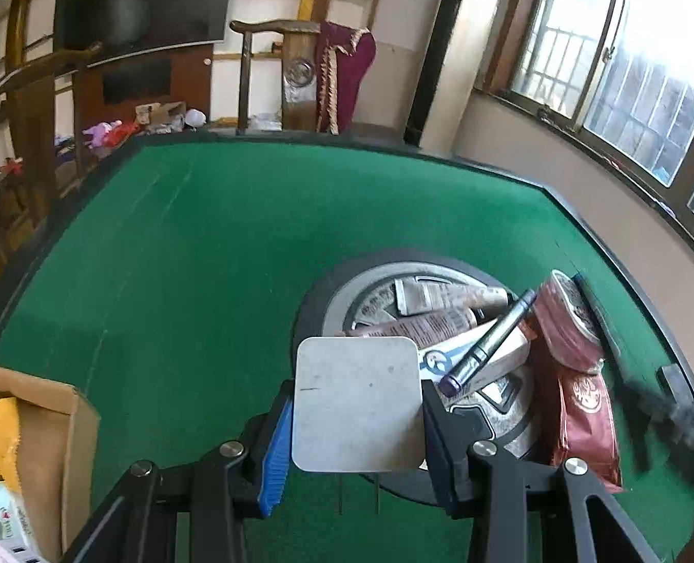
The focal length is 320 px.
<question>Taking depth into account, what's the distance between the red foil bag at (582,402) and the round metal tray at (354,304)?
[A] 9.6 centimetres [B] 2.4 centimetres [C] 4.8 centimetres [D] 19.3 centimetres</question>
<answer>D</answer>
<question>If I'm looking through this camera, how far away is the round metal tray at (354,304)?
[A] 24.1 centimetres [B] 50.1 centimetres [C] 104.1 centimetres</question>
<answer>A</answer>
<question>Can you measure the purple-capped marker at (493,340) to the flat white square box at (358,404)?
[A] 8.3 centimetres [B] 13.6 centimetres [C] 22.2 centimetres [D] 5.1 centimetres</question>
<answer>B</answer>
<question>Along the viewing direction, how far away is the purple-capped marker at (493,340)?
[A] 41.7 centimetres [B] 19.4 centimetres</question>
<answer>B</answer>
